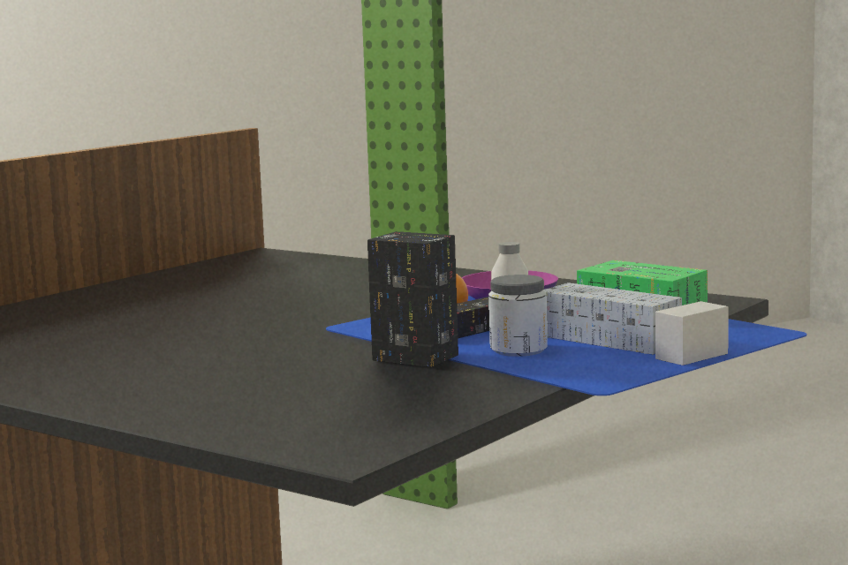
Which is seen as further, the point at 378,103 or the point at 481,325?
the point at 378,103

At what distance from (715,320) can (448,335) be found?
0.35 metres

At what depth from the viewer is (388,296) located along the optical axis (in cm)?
192.7

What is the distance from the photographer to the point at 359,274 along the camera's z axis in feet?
8.53

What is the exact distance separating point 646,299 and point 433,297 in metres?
0.30

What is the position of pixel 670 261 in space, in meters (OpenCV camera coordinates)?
(0.894, -0.075, 5.238)

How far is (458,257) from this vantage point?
477.4 cm

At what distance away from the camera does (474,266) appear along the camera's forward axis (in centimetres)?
481.3

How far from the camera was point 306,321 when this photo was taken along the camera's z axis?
7.299 feet

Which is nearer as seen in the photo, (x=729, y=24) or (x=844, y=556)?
(x=844, y=556)

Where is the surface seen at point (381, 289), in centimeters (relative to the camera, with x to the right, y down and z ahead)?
(-5.7, 0.9, 193.1)

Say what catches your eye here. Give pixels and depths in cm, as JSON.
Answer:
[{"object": "box", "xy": [692, 333], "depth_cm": 188.1}]

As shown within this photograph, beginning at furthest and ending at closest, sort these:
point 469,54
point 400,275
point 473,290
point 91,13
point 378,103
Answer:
point 469,54 → point 91,13 → point 378,103 → point 473,290 → point 400,275

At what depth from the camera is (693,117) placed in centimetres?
519.2

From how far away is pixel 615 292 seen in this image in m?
2.02

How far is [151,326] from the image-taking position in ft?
7.32

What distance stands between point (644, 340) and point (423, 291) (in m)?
0.31

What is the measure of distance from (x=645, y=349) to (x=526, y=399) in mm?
264
